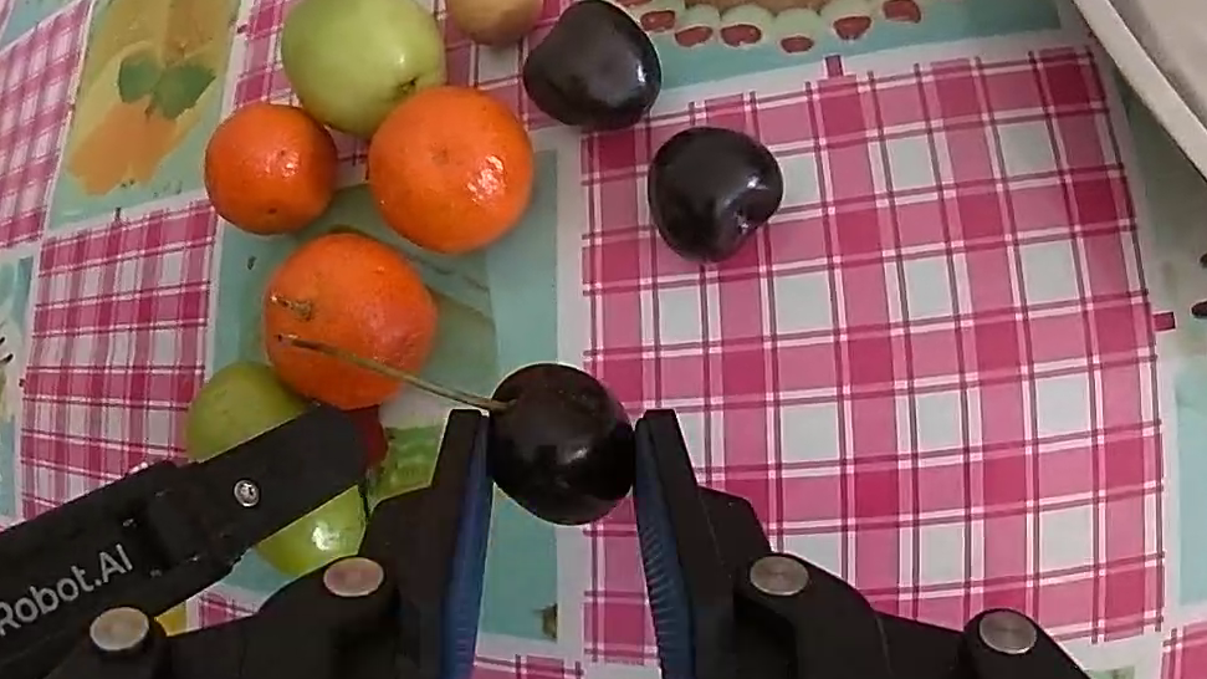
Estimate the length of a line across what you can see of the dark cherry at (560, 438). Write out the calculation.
Real size: about 2.5 cm
Edges: (558, 365), (564, 525)
Apparent size = sqrt((564 - 558)^2 + (525 - 365)^2) = 160 px
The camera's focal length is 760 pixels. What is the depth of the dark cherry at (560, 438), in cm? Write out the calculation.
Distance from the camera = focal length * real size / apparent size = 760 * 2.5 / 160 = 11.9 cm
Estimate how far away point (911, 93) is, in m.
0.149
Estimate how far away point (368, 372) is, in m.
0.158
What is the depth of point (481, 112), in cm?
16.2
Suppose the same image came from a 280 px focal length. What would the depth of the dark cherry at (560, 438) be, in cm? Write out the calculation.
Distance from the camera = focal length * real size / apparent size = 280 * 2.5 / 160 = 4.4 cm
